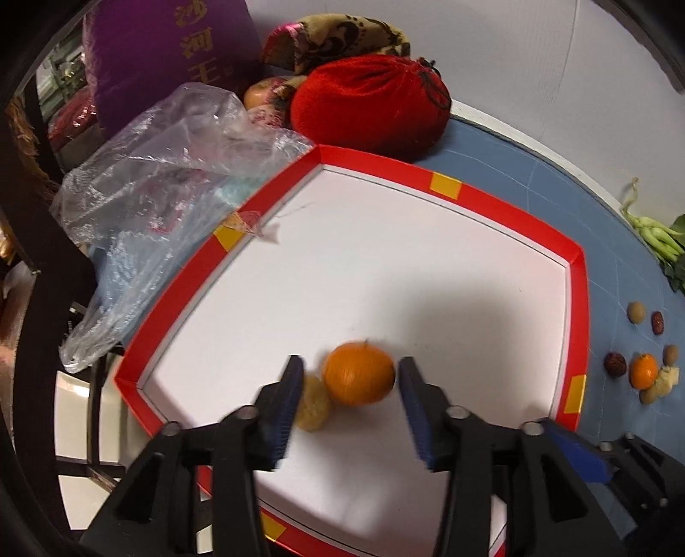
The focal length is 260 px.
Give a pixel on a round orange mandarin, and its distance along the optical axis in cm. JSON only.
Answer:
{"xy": [358, 373], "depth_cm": 11.3}

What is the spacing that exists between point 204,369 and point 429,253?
0.175 metres

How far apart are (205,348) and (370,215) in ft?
0.522

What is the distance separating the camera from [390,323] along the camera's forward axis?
0.160 metres

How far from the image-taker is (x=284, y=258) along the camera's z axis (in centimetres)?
18.7

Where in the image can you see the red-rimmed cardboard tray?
(576, 291)

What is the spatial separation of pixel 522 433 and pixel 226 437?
0.308 ft

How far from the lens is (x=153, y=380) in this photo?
0.460 ft

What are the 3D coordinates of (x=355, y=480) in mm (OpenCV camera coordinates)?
(4, 100, 115)

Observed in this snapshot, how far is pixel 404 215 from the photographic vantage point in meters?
0.204

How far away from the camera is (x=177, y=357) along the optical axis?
14.9 cm

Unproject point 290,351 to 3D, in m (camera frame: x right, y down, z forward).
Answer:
(-0.035, 0.035, 0.153)

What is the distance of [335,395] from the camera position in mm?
121

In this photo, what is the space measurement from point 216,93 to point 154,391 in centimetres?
30.9

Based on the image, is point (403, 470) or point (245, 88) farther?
point (245, 88)

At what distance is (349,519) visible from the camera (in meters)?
0.104

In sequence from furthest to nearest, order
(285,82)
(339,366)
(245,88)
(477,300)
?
(245,88)
(285,82)
(477,300)
(339,366)

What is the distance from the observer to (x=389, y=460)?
12.0 centimetres

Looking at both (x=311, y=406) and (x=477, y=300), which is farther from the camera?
(x=477, y=300)
